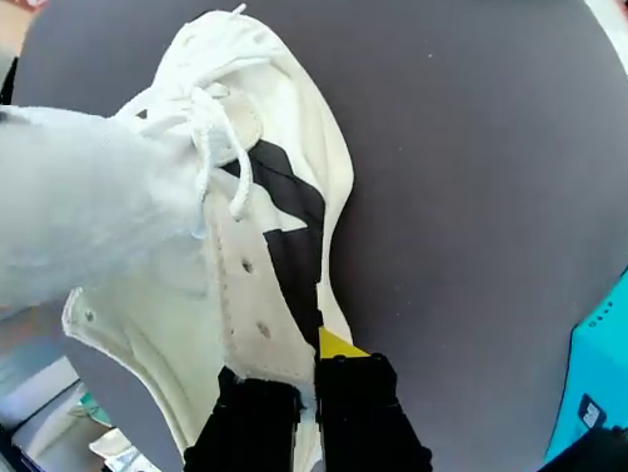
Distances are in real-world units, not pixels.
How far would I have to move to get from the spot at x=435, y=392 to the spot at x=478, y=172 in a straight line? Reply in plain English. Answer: Straight-line distance, the spot at x=435, y=392 to the spot at x=478, y=172: 19 cm.
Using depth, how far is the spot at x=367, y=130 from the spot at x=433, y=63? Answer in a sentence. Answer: distance from the spot at x=367, y=130 to the spot at x=433, y=63 is roughly 8 cm
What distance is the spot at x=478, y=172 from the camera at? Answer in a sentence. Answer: The distance between the lens and the spot at x=478, y=172 is 16 cm.
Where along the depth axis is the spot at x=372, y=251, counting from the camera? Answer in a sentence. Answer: In camera coordinates, the spot at x=372, y=251 has a depth of 17 cm.
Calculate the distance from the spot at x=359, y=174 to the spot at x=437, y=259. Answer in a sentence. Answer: The spot at x=359, y=174 and the spot at x=437, y=259 are 8 cm apart.
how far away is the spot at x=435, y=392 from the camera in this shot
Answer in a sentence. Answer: Seen from the camera, the spot at x=435, y=392 lies at a depth of 19 cm.
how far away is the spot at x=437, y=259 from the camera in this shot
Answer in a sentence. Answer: The distance from the camera to the spot at x=437, y=259 is 17 cm.
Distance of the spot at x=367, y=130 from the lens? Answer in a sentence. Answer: From where the picture was taken, the spot at x=367, y=130 is about 16 cm away.
